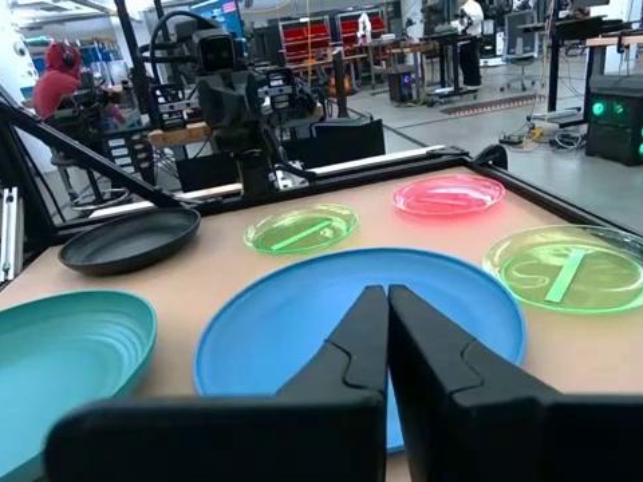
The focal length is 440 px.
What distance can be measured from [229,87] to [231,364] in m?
0.363

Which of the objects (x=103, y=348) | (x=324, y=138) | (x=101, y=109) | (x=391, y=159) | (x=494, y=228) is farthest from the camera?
(x=324, y=138)

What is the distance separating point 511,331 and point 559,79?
468.9cm

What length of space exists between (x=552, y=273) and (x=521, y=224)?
0.117 metres

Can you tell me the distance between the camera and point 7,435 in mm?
329

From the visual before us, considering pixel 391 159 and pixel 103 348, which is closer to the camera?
pixel 103 348

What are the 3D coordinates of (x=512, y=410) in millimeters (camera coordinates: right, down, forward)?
(19, 17, 42)

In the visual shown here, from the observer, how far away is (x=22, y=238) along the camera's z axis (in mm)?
674

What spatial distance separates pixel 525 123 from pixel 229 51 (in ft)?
12.600

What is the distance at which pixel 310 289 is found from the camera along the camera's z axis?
44.1 cm

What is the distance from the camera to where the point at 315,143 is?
2.281 m

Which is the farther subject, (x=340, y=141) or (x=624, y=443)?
(x=340, y=141)

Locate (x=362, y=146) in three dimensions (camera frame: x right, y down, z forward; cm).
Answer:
(24.4, -55.8, 256.3)

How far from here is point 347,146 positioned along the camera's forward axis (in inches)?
97.21

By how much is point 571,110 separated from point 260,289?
3964 mm

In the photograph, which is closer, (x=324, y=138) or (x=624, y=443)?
(x=624, y=443)

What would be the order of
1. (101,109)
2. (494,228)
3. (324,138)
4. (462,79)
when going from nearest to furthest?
(494,228) < (101,109) < (324,138) < (462,79)

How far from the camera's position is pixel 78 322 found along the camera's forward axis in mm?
448

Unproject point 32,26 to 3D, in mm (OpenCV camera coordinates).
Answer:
(-2873, -2145, 4406)

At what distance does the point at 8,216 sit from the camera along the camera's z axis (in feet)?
2.184

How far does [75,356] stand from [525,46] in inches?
221.31

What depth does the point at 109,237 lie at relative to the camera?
2.255 ft

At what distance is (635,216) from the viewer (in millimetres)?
2200
